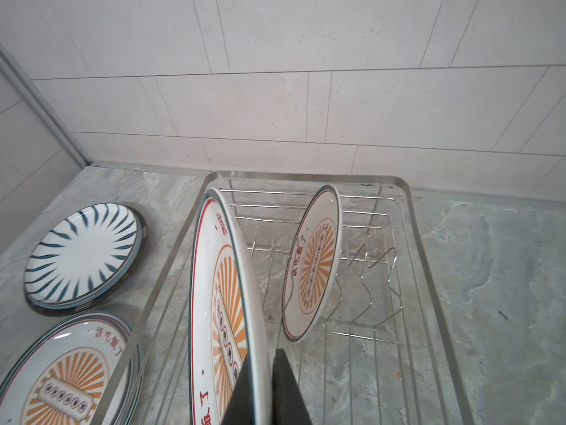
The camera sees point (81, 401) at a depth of 273 mm.
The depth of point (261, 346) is 70 mm.
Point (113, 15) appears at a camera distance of 396 mm.
